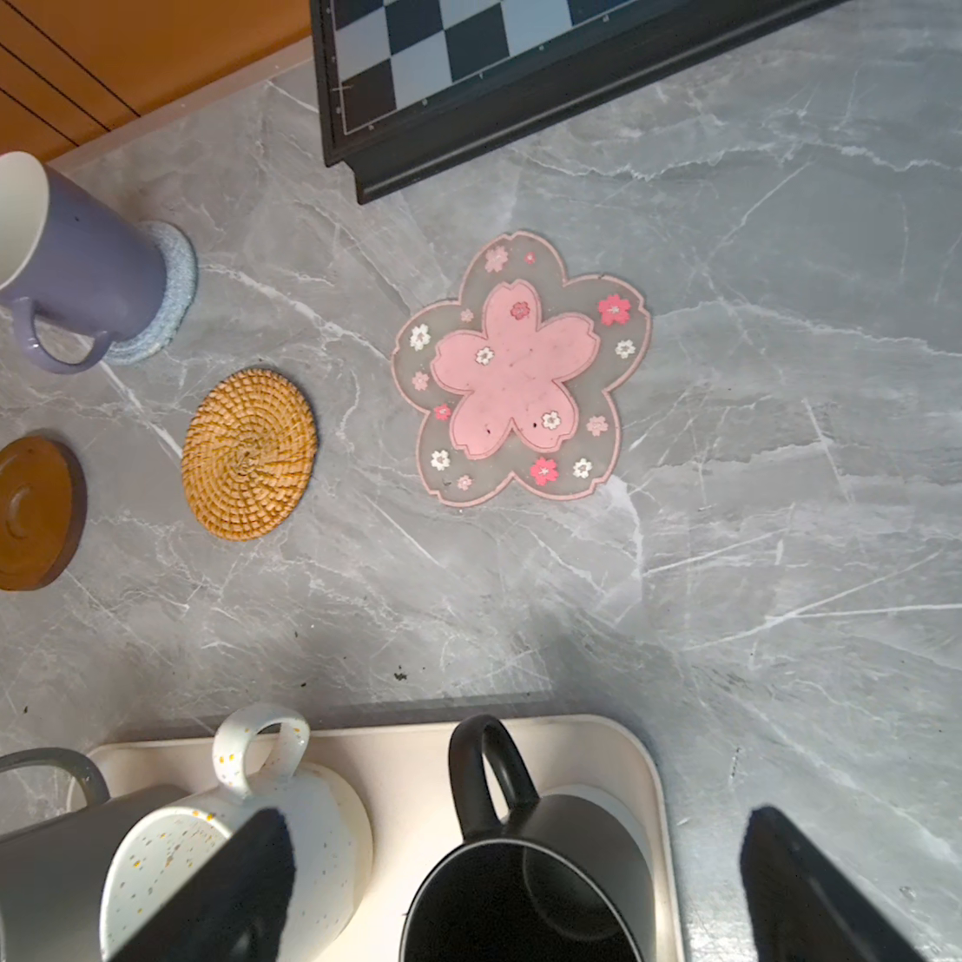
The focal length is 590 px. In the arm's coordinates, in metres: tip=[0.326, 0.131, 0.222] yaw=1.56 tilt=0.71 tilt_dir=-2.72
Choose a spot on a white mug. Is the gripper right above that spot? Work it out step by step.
White mug: pixel (173, 840)
Where the gripper would land: (651, 682)
Offset right in the image ≈ -0.221 m
Offset up in the image ≈ -0.069 m
Image right, in the arm's axes = (cos(yaw), sin(yaw)) = (cos(1.56), sin(1.56)) = (0.011, 1.000)
Image up, in the arm's axes = (-sin(yaw), cos(yaw)) = (-1.000, 0.011)
Move = offset right × image right + offset up × image up = -0.221 × (0.011, 1.000) + (-0.069) × (-1.000, 0.011) = (0.067, -0.222) m
Goal = tip + move = (0.326, 0.131) + (0.067, -0.222) = (0.393, -0.091) m
Distance to move = √(0.067² + (-0.222)²) = 0.232 m
Lined up (within 0.02 m)? 0.232 ≥ 0.02, so no
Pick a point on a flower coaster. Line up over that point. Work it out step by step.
Flower coaster: pixel (514, 359)
Where the gripper would land: (651, 682)
Offset right in the image ≈ -0.070 m
Offset up in the image ≈ 0.166 m
Image right, in the arm's axes = (cos(yaw), sin(yaw)) = (cos(1.56), sin(1.56)) = (0.011, 1.000)
Image up, in the arm's axes = (-sin(yaw), cos(yaw)) = (-1.000, 0.011)
Move = offset right × image right + offset up × image up = -0.070 × (0.011, 1.000) + 0.166 × (-1.000, 0.011) = (-0.167, -0.068) m
Goal = tip + move = (0.326, 0.131) + (-0.167, -0.068) = (0.159, 0.063) m
Distance to move = √((-0.167)² + (-0.068)²) = 0.180 m
Lined up before the move (within 0.02 m)? 0.180 ≥ 0.02, so no
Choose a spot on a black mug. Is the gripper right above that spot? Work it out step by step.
Black mug: pixel (531, 917)
Where the gripper would land: (651, 682)
Offset right in the image ≈ -0.058 m
Offset up in the image ≈ -0.102 m
Image right, in the arm's axes = (cos(yaw), sin(yaw)) = (cos(1.56), sin(1.56)) = (0.011, 1.000)
Image up, in the arm's axes = (-sin(yaw), cos(yaw)) = (-1.000, 0.011)
Move = offset right × image right + offset up × image up = -0.058 × (0.011, 1.000) + (-0.102) × (-1.000, 0.011) = (0.101, -0.059) m
Goal = tip + move = (0.326, 0.131) + (0.101, -0.059) = (0.427, 0.072) m
Distance to move = √(0.101² + (-0.059)²) = 0.117 m
Lined up (within 0.02 m)? 0.117 ≥ 0.02, so no
